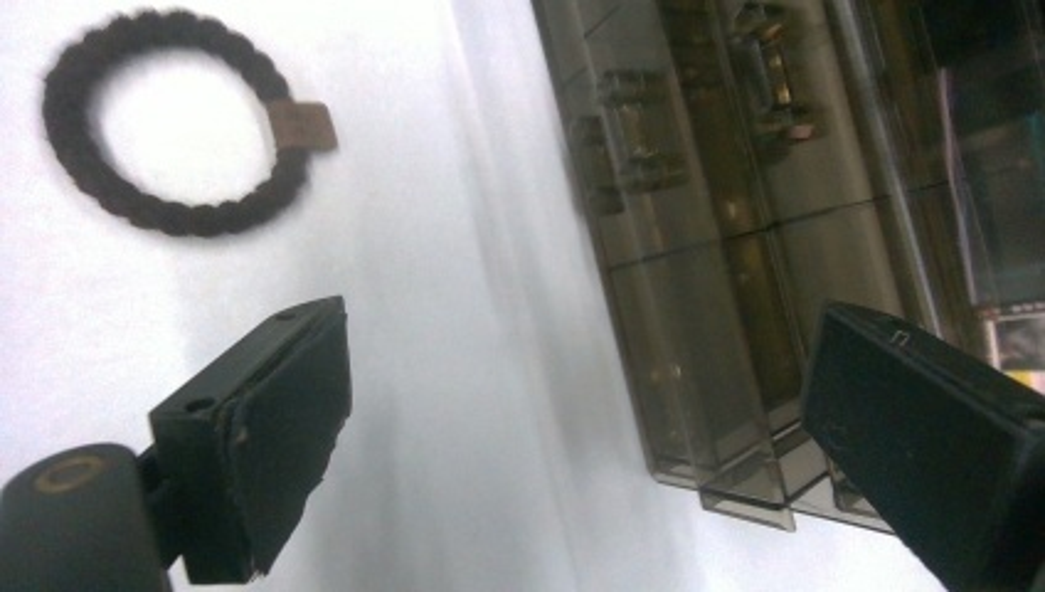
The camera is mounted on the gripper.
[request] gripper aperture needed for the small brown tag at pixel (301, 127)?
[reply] 1.6 centimeters
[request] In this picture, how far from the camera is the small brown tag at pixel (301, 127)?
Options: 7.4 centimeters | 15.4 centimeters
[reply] 15.4 centimeters
